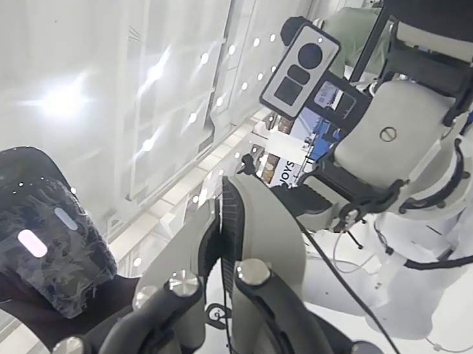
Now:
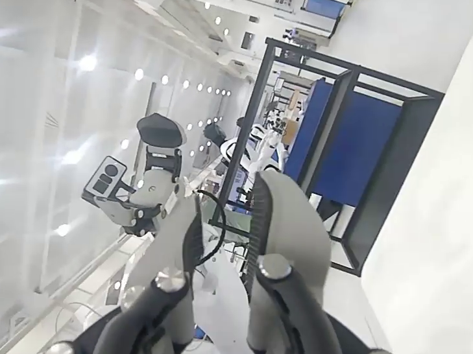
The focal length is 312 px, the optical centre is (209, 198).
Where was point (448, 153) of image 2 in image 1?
out of view
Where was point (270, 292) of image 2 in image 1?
on the gripper
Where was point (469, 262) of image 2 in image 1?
out of view
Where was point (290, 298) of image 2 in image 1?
on the gripper
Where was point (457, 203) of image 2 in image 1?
out of view
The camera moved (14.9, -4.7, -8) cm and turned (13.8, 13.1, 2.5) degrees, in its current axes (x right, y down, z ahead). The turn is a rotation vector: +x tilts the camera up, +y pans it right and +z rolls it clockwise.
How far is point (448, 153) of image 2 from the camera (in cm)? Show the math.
Match in image 1: out of view, so can't triangulate
Depth ≈ 56.5 cm
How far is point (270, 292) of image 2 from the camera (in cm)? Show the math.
Match in image 1: it moves with the camera, so can't triangulate
Depth ≈ 8.3 cm
